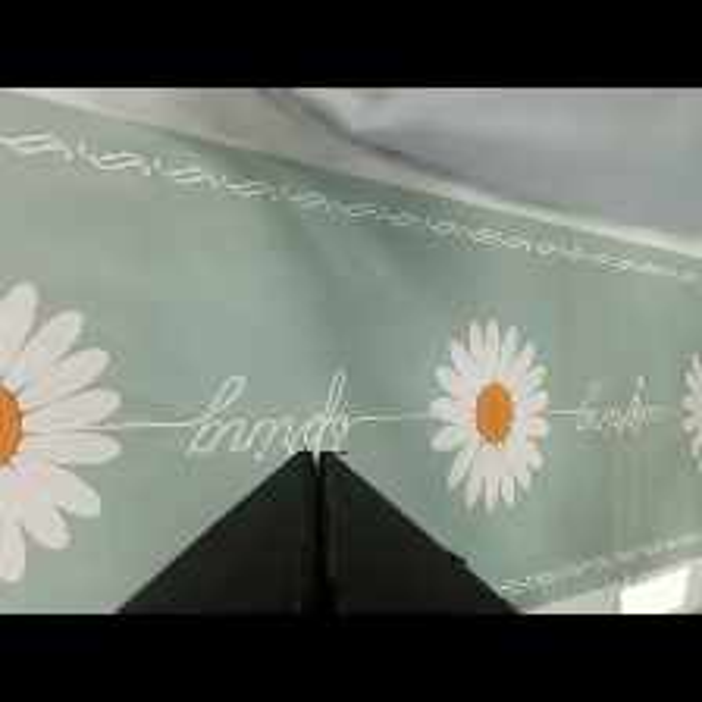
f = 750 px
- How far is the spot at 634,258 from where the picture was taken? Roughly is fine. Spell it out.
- six hundred three millimetres
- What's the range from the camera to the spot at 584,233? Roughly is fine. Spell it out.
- five hundred fifty-eight millimetres
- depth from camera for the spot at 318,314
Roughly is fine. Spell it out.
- three hundred ninety-three millimetres
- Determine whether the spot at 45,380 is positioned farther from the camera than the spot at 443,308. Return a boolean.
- false
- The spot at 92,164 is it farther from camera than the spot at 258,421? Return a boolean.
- false
